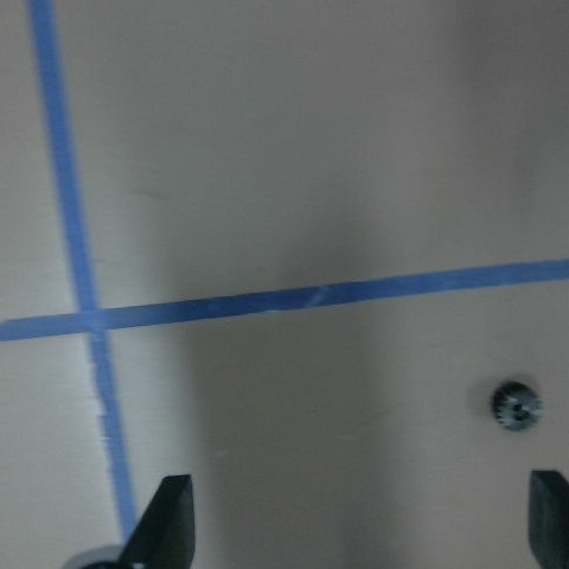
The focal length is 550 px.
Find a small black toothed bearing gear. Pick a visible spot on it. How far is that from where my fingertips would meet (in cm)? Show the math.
Where the fingertips would meet: pixel (357, 483), depth ~ 16.0 cm
Small black toothed bearing gear: pixel (516, 403), depth ~ 26.5 cm
Ahead = object depth - fingertip depth = 26.5 - 16.0 = 10.5 cm
Right of the fingertips ~ 8.4 cm
Down from the fingertips ~ -0.1 cm
Straight-line distance = sqrt(ahead**2 + right**2 + down**2) = sqrt(10.5**2 + 8.4**2 + (-0.1)**2) = 13.4 cm
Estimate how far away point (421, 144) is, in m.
0.243
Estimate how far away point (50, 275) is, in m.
0.250
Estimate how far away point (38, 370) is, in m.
0.259
